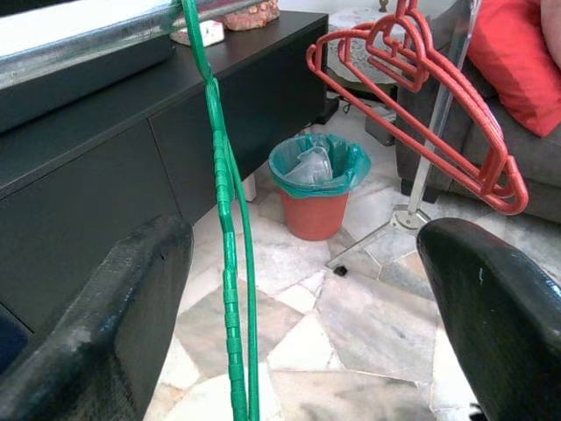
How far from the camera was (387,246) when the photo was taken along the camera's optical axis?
114.2cm

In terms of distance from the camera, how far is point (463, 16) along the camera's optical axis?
533mm

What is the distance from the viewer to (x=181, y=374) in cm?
87.1

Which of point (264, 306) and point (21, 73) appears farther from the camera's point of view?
point (264, 306)

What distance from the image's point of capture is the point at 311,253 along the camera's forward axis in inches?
44.68

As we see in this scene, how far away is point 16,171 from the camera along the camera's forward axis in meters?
0.583

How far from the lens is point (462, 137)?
104.6 centimetres

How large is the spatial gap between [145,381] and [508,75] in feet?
3.337

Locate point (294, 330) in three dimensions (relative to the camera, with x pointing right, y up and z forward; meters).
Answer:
(0.025, -0.314, 0.944)

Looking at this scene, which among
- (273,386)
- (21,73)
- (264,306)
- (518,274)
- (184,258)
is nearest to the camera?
(518,274)

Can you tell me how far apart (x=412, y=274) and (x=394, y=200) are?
1.103ft

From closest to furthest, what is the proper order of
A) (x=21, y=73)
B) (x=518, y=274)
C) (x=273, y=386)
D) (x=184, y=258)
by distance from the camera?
(x=518, y=274)
(x=184, y=258)
(x=21, y=73)
(x=273, y=386)

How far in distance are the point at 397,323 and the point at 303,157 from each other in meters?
0.564

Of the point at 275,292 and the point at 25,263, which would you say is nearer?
the point at 25,263

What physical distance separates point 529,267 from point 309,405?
855mm

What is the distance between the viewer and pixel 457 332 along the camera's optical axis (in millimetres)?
82

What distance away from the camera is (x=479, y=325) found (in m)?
0.073

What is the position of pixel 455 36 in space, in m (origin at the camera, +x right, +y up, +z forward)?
(0.270, 0.277, 0.562)

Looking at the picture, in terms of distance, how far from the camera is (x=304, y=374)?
0.859m

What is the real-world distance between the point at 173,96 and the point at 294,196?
0.418 m

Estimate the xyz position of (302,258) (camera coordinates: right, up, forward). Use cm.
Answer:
(5.7, -14.7, 112.1)

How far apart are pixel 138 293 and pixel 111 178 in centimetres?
71.5

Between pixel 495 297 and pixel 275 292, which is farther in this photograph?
pixel 275 292
